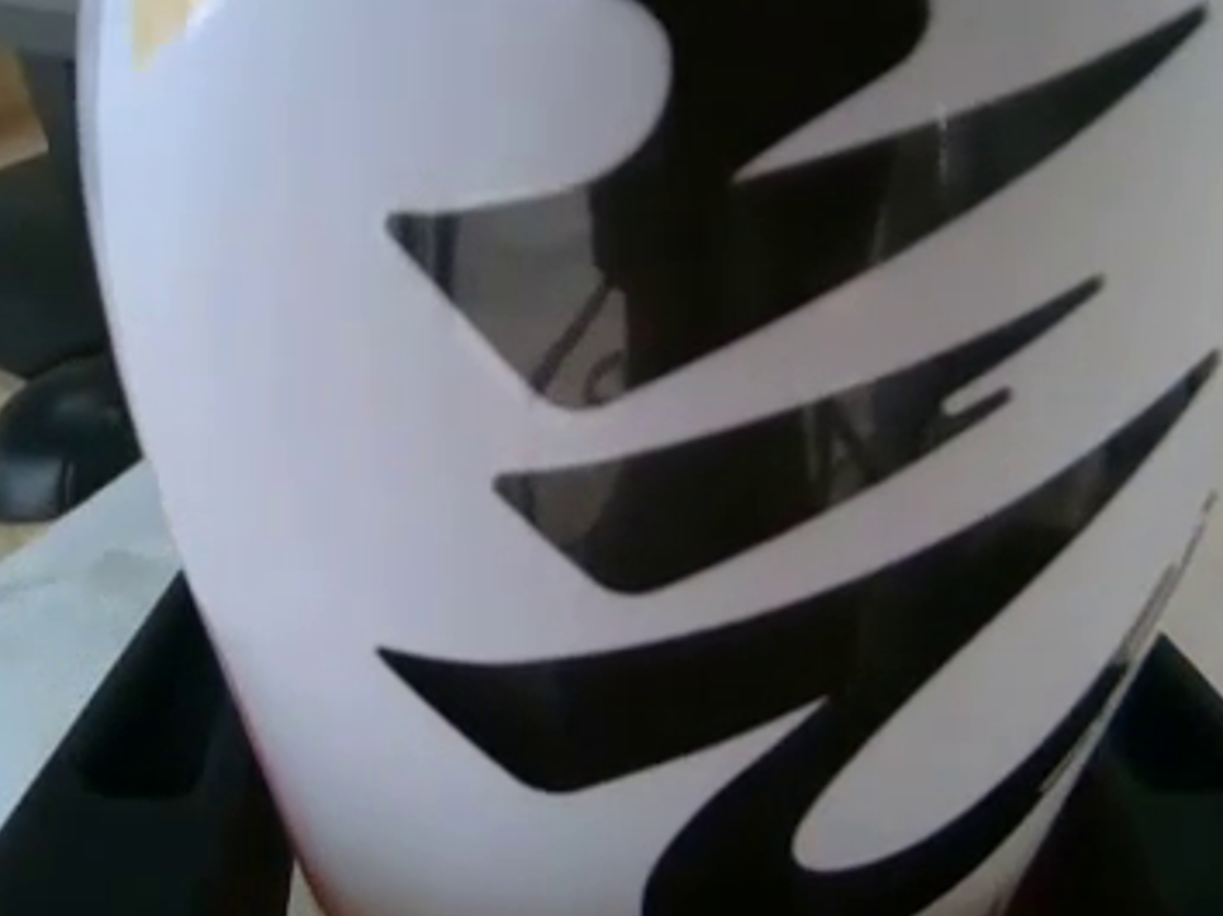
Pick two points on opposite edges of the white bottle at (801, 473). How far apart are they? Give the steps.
Actual span ≈ 6.2 cm
Endpoints: (157, 473), (1221, 473)
Span in the image = 1221 - 157 = 1064 px
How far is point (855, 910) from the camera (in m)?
0.073
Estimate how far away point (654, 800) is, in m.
0.067
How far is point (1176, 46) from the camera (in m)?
0.050
